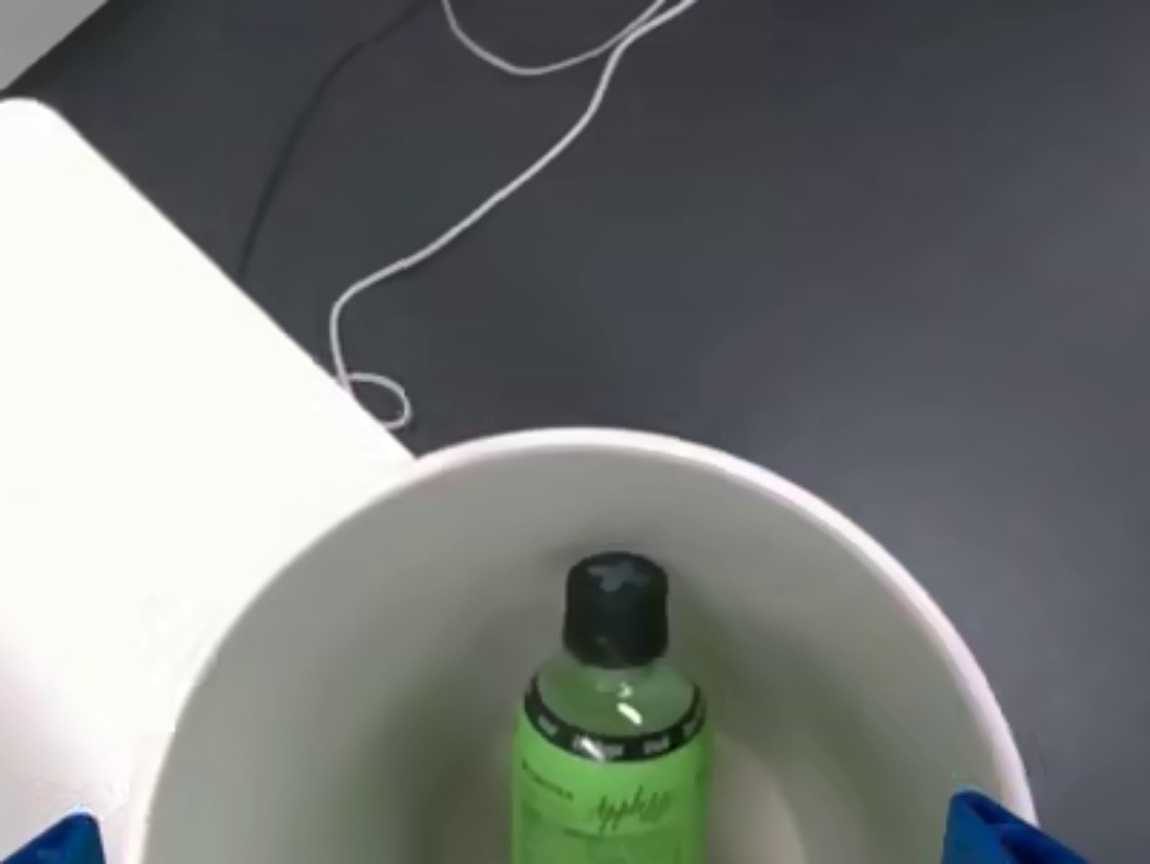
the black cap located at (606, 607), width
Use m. 0.029
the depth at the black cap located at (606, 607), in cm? 32.4
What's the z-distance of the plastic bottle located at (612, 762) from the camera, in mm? 328
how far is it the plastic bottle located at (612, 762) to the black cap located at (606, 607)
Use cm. 4.6
